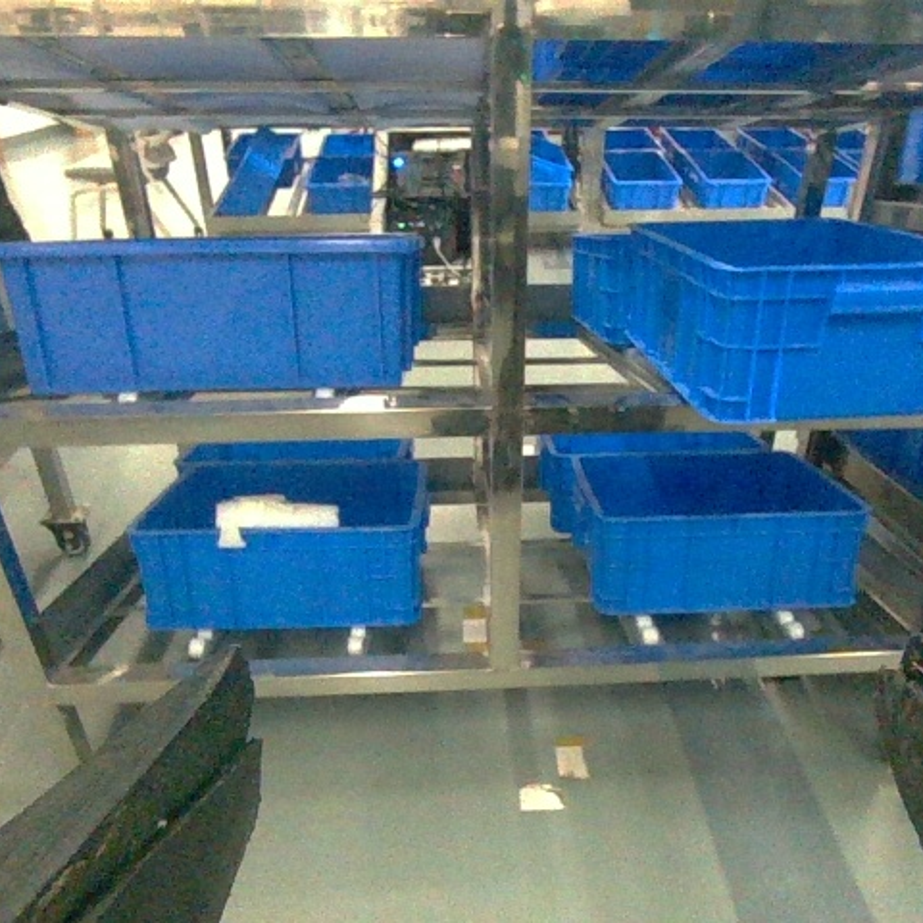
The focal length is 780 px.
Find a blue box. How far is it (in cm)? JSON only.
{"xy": [350, 575], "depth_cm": 115.4}
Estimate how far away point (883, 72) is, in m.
0.920
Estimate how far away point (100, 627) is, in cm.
124.9
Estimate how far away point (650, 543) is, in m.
1.171
